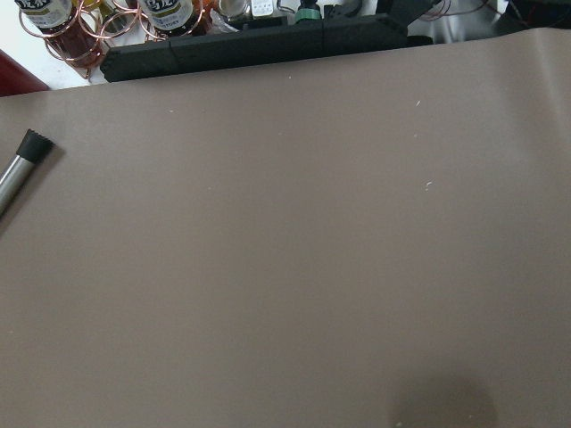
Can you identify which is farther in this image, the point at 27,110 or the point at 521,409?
the point at 27,110

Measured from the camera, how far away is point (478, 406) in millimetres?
436

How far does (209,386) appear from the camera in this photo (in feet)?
1.520

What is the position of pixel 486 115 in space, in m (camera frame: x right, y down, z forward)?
(0.241, -0.121, 0.497)

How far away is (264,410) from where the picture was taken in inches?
17.86

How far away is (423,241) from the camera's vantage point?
1.557 ft

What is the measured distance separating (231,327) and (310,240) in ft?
0.442

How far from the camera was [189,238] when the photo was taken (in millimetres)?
499

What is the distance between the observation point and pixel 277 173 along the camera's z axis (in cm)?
50.6

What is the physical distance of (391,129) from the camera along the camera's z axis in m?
0.504

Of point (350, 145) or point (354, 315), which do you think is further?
point (350, 145)

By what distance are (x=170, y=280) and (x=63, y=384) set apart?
17.0 centimetres

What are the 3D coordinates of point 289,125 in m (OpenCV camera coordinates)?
(0.004, -0.114, 0.517)

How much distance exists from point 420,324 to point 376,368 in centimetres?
6.9

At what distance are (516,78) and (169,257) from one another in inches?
18.51

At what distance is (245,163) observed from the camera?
51.1 centimetres

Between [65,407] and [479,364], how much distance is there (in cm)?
46.4

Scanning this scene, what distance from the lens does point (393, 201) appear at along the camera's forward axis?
1.597 feet

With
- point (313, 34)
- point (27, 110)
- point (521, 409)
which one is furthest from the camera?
point (27, 110)

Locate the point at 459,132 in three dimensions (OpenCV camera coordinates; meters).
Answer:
(0.207, -0.101, 0.497)

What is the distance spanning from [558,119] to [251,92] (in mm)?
371

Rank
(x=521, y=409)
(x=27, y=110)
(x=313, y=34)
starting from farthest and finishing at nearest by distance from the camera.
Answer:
(x=27, y=110) > (x=313, y=34) > (x=521, y=409)

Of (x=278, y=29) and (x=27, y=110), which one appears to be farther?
(x=27, y=110)
